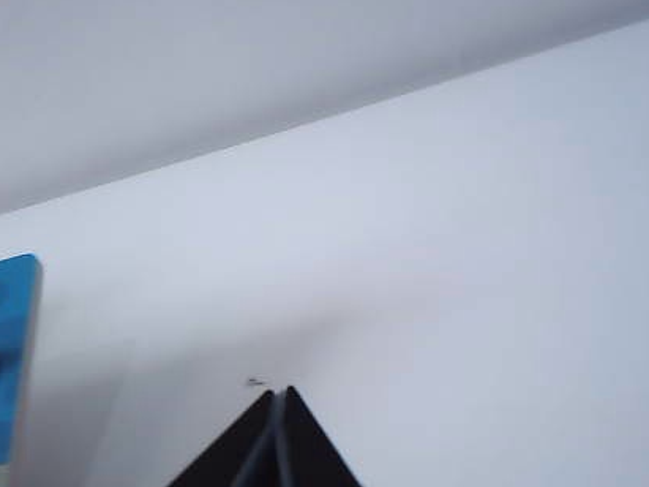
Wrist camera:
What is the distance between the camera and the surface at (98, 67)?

Approx. 535 mm

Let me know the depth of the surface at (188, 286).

Approx. 386 mm

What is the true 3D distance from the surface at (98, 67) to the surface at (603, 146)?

Approx. 356 mm

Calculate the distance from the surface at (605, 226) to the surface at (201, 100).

Approx. 334 mm

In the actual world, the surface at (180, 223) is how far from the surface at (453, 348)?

Approx. 236 mm

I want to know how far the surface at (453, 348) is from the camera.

Approx. 280 mm

